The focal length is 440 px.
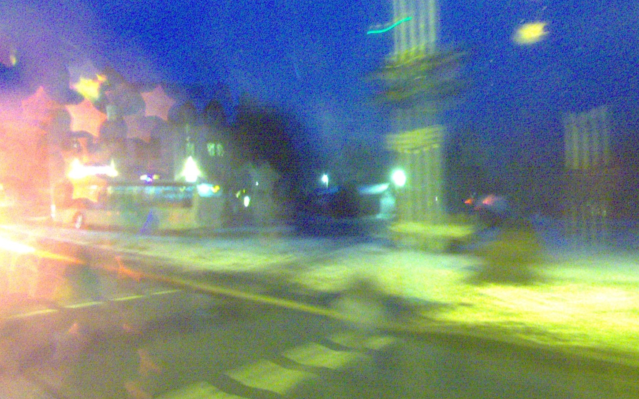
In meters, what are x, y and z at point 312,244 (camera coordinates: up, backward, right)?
(-1.74, -17.61, -0.30)

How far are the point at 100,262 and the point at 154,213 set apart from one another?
46.7ft

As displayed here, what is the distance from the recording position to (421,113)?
5.94 m

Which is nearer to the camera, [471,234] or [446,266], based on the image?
[446,266]

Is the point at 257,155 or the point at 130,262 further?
the point at 257,155

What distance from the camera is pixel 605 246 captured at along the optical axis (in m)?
16.2

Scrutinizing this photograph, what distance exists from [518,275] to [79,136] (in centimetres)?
4598

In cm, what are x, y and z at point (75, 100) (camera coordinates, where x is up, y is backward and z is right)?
(983, -4310, -2481)

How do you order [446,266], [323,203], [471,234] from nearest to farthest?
[446,266], [471,234], [323,203]

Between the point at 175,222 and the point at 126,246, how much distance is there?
9920 mm

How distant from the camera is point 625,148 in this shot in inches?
1032

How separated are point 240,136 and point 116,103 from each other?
2349 cm

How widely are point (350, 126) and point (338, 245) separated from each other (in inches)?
457

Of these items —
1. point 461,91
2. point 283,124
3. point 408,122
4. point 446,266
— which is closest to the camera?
point 461,91

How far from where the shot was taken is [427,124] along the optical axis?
19.4 ft

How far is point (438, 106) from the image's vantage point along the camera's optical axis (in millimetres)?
5831

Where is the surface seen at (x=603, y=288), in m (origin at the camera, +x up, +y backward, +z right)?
(-1.40, -7.48, 4.58)

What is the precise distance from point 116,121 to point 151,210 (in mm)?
25097

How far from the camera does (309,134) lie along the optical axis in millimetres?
62386

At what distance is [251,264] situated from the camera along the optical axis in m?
10.4

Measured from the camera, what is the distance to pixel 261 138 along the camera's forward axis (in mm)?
28525

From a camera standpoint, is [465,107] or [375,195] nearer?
[465,107]

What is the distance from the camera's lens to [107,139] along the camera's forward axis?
4431 centimetres
